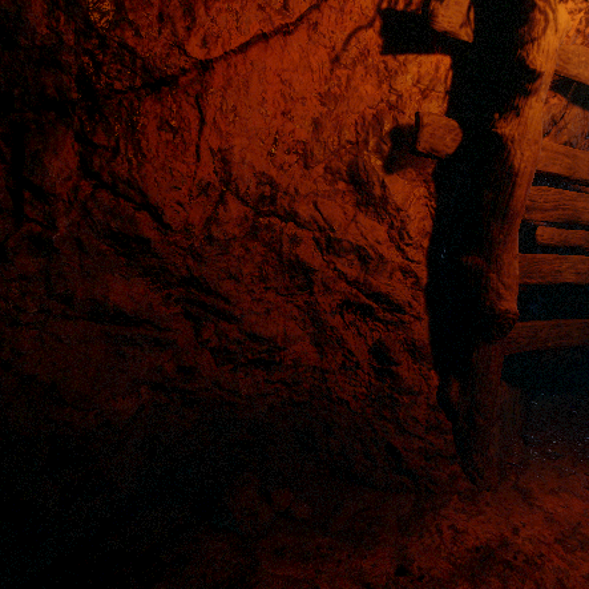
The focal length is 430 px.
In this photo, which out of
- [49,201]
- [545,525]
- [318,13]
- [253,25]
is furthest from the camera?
[545,525]

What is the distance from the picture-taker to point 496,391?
2.73m

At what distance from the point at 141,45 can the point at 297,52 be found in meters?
0.90

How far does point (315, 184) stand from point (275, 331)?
0.98m

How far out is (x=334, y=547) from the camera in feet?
7.76

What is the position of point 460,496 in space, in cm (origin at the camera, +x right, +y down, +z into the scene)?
(101, 123, 277)

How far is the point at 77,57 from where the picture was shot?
5.91 ft

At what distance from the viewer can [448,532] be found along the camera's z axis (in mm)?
2462

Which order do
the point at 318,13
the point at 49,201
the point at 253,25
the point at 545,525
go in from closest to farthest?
the point at 49,201 → the point at 253,25 → the point at 318,13 → the point at 545,525

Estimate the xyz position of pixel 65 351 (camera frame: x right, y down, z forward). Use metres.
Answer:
(-1.17, 0.28, 2.15)

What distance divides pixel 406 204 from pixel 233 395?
1.64 metres

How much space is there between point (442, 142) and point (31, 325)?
2474 millimetres

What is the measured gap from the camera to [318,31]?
2.41m

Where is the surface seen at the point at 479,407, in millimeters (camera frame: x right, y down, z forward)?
(1131, 683, 2727)

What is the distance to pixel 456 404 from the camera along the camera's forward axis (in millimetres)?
2776

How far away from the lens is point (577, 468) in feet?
11.0

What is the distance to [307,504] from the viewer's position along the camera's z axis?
268 centimetres

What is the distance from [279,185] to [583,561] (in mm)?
2570

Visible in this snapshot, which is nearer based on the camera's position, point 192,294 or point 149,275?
point 149,275

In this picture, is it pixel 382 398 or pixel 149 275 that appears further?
pixel 382 398

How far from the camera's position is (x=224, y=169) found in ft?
7.25

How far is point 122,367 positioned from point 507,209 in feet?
7.73
